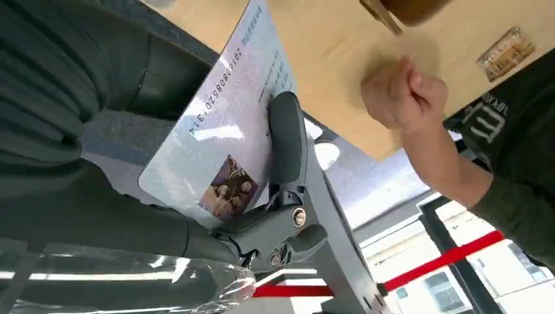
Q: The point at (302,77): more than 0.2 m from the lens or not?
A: yes
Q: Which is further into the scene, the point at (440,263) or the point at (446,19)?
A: point at (440,263)
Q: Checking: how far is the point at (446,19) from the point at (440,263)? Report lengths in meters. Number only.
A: 1.21
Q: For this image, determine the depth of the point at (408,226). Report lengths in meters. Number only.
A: 3.11
